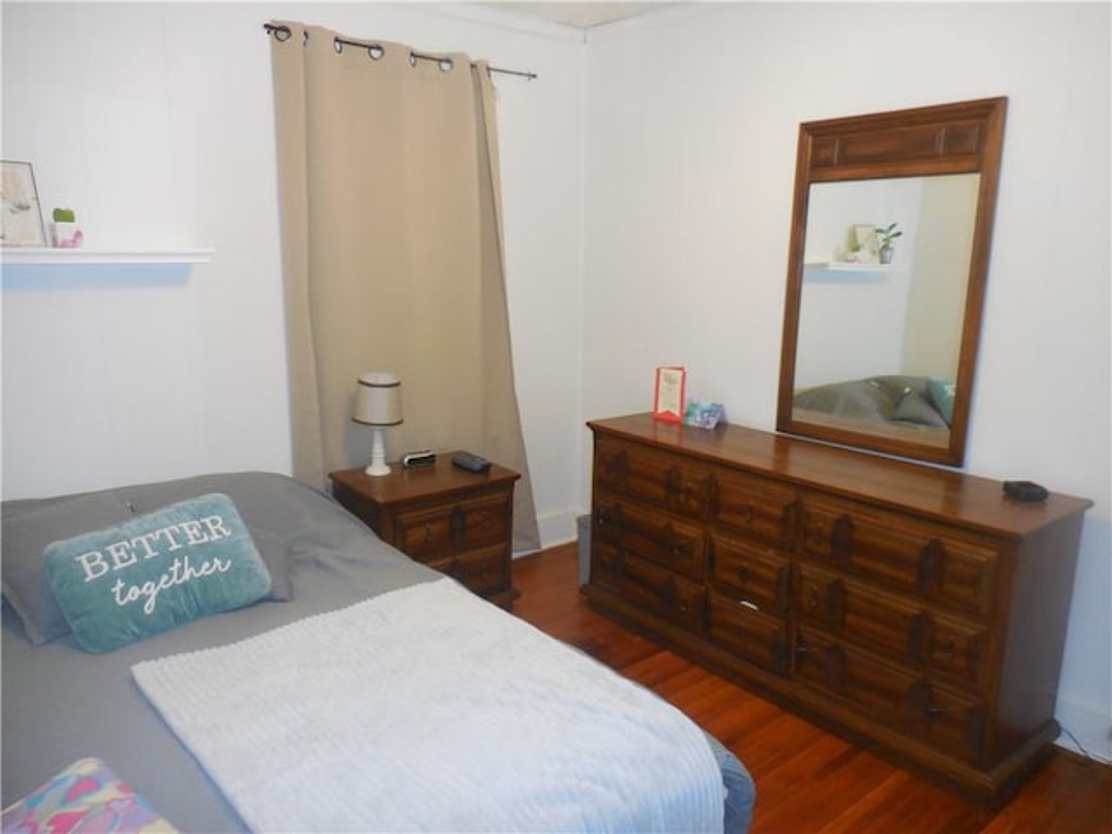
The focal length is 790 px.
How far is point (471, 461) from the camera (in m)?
3.229
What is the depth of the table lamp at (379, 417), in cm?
299.6
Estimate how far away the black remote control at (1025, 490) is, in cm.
226.4
